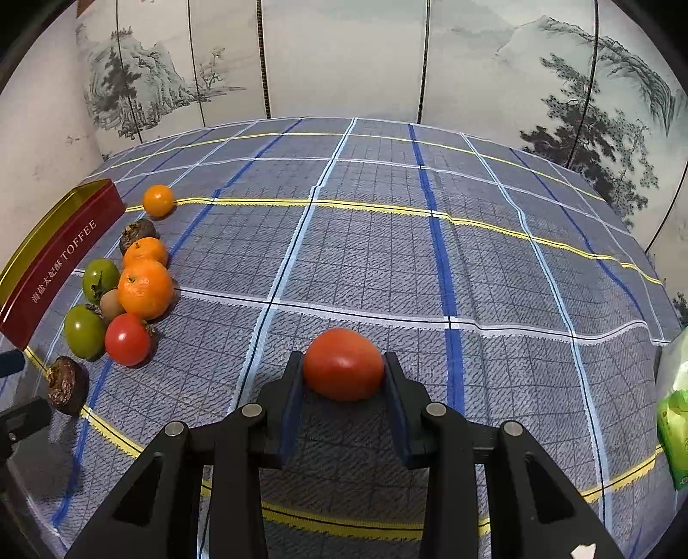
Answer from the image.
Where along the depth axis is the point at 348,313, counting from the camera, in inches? 5.8 in
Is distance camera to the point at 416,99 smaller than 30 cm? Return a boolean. False
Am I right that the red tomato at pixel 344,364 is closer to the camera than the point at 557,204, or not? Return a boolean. True
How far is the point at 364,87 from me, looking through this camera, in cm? 61.4 cm
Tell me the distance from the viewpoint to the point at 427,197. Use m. 0.229 m
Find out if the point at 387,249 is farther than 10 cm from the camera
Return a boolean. True
